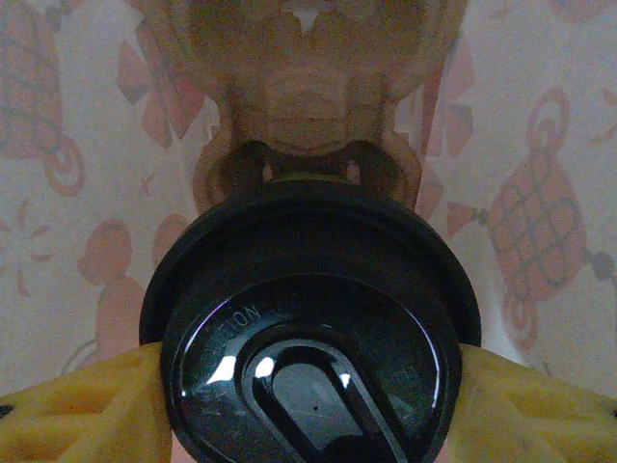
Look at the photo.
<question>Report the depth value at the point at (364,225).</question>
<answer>The camera is 9 centimetres from the point at (364,225).</answer>
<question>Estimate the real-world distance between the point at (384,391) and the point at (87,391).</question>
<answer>About 6 centimetres, straight-line.</answer>
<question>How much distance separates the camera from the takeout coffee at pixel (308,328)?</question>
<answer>The camera is 8 centimetres from the takeout coffee at pixel (308,328).</answer>
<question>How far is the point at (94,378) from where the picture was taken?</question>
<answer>7 centimetres, roughly.</answer>
